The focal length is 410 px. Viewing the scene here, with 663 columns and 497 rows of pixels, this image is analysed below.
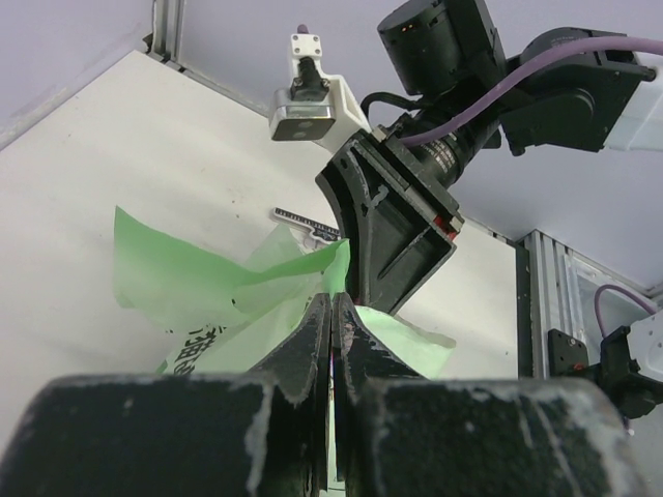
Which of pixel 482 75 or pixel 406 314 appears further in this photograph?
pixel 406 314

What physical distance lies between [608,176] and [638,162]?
0.043m

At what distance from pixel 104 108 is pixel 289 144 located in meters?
0.253

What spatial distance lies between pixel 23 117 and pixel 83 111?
0.221ft

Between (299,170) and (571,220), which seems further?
(571,220)

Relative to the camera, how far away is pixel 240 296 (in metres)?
0.236

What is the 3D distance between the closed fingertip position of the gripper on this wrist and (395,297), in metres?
0.123

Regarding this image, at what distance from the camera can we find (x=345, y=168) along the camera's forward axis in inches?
10.33

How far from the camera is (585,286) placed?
2.408 ft

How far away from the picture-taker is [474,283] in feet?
2.051

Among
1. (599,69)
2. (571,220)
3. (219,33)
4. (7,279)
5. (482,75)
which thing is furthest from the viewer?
(571,220)

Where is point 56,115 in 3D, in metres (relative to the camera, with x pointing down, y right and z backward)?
(-0.161, -0.343, -0.487)

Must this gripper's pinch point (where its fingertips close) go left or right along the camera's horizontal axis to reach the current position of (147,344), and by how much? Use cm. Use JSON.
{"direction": "left", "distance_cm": 18.5}

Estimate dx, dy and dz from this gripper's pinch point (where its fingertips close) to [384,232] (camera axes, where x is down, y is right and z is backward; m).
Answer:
(-0.029, 0.033, -0.117)

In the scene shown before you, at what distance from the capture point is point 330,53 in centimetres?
60.8

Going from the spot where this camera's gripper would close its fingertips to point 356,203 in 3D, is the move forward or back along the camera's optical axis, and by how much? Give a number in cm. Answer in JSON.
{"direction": "forward", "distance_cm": 11.7}

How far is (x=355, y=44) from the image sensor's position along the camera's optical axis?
588 mm

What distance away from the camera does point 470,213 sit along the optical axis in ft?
2.530

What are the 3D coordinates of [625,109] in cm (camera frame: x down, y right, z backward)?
(-8.6, 17.7, -24.7)

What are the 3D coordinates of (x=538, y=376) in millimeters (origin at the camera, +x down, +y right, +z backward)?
(186, 289, -579)

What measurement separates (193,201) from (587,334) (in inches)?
25.59

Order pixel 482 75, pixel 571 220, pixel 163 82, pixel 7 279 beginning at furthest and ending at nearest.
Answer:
pixel 571 220, pixel 163 82, pixel 7 279, pixel 482 75

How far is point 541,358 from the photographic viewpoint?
59.6 cm

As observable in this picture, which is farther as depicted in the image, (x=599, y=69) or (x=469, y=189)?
(x=469, y=189)

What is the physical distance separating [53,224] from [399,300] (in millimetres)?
377

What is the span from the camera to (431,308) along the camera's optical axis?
565 millimetres
